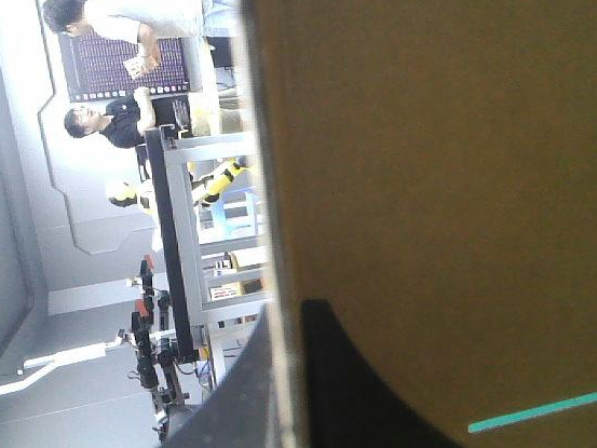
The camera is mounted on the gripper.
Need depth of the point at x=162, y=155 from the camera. 167.6 cm.
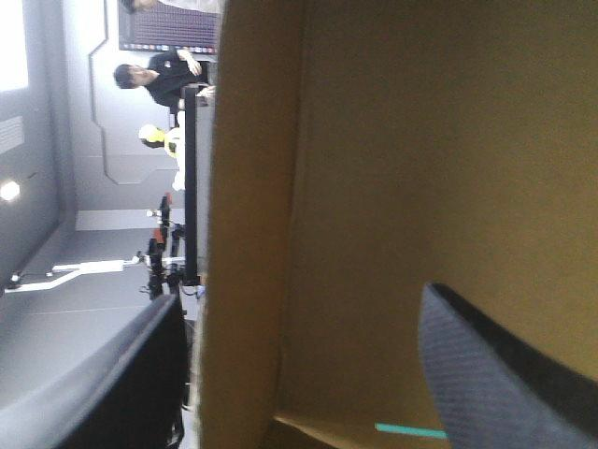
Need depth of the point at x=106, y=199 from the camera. 459.0 cm.
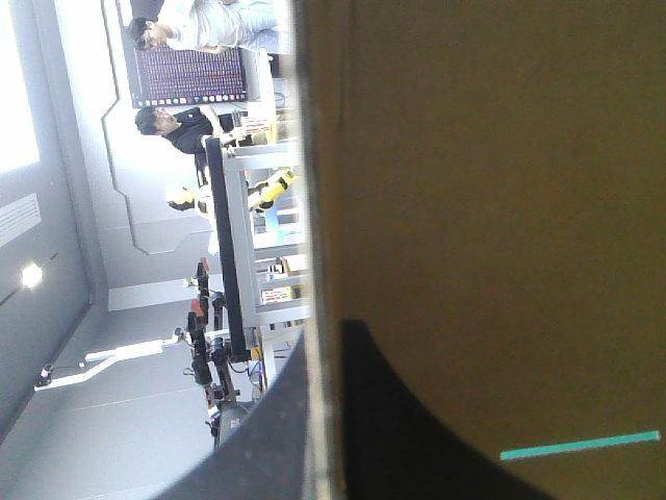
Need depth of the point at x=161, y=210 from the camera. 462.8 cm.
